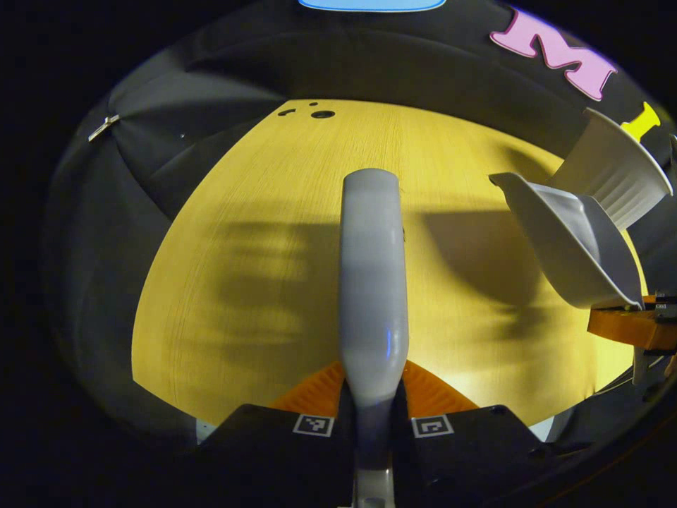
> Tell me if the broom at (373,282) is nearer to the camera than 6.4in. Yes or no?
Yes
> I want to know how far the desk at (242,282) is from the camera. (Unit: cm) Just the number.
22.5
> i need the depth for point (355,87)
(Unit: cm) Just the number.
40.5
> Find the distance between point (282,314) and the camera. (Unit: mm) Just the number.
208
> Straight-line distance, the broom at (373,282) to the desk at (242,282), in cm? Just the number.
16.8
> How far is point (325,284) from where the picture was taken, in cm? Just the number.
22.3
